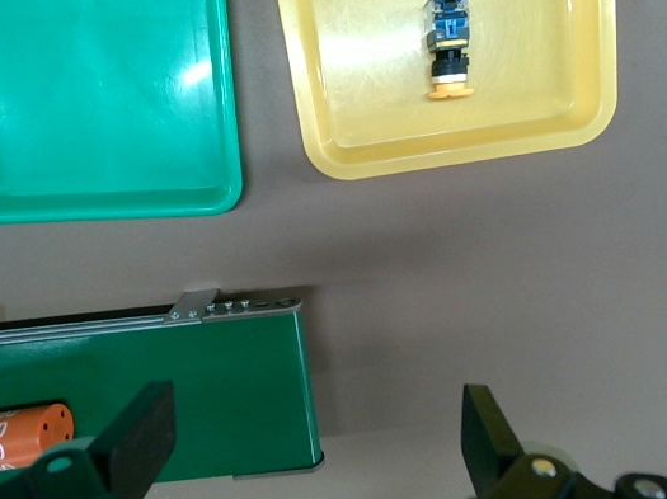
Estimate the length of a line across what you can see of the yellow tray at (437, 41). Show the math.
Physical size ~ 26.9 cm
Opposite edges: (287, 45), (615, 38)
Size in the image = sqrt((615 - 287)**2 + (45 - 38)**2) = 328 px
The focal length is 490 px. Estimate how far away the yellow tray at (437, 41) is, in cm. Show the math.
Distance = focal length * physical size / size in the image = 490 * 26.9 / 328 = 40.2 cm
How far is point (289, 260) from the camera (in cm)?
46.6
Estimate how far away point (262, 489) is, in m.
0.527
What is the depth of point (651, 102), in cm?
43.9
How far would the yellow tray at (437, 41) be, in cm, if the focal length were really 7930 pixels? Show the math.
Distance = focal length * physical size / size in the image = 7930 * 26.9 / 328 = 650.4 cm
